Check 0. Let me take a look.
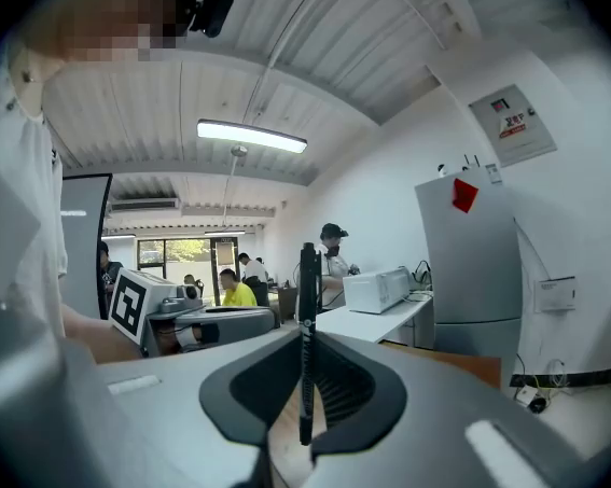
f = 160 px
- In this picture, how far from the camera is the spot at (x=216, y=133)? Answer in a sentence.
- In this image, the depth of the spot at (x=216, y=133) is roughly 1.3m.
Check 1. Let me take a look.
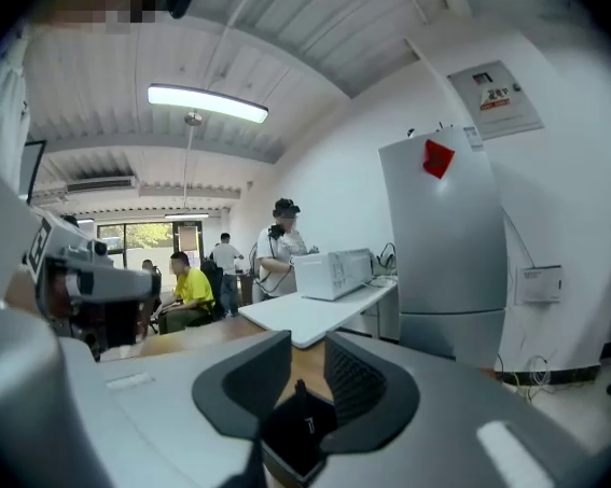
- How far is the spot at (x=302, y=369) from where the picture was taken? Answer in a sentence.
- In camera coordinates, the spot at (x=302, y=369) has a depth of 0.3m.
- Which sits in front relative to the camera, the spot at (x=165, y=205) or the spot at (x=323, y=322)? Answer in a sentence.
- In the comparison between the spot at (x=165, y=205) and the spot at (x=323, y=322), the closer to the camera is the spot at (x=323, y=322).
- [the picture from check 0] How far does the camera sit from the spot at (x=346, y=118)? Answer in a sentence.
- Looking through the camera, the spot at (x=346, y=118) is about 1.8m away.
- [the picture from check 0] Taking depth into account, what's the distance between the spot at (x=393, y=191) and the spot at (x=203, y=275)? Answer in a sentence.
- Measured in 3D, the distance from the spot at (x=393, y=191) to the spot at (x=203, y=275) is 5.6m.
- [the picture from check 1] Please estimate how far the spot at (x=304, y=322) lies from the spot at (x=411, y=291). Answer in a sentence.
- The segment joining the spot at (x=304, y=322) and the spot at (x=411, y=291) has a length of 0.5m.
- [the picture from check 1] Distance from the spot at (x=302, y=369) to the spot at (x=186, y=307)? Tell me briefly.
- Straight-line distance, the spot at (x=186, y=307) to the spot at (x=302, y=369): 1.8m.
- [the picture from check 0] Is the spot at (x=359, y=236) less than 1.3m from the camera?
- No
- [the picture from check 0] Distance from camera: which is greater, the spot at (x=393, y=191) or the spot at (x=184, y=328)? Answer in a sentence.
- From the camera's viewpoint, the farther of the spot at (x=393, y=191) and the spot at (x=184, y=328) is the spot at (x=393, y=191).
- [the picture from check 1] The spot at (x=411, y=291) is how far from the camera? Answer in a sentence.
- The spot at (x=411, y=291) has a depth from the camera of 0.7m.
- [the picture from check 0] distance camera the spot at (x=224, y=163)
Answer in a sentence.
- Measured from the camera, the spot at (x=224, y=163) is 2.4m away.
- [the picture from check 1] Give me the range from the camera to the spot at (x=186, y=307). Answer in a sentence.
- The distance from the camera to the spot at (x=186, y=307) comes out to 1.5m.
